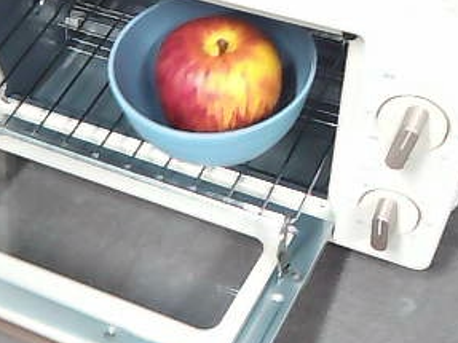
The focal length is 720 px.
- Tell me if the apple is wider than 130 mm. Write 1 for yes and 0 for no.
- 0
